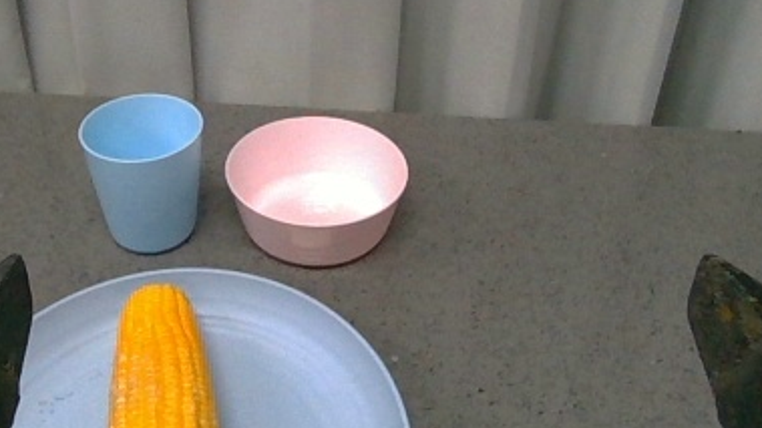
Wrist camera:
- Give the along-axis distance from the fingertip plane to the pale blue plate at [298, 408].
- That'd be 196 mm.
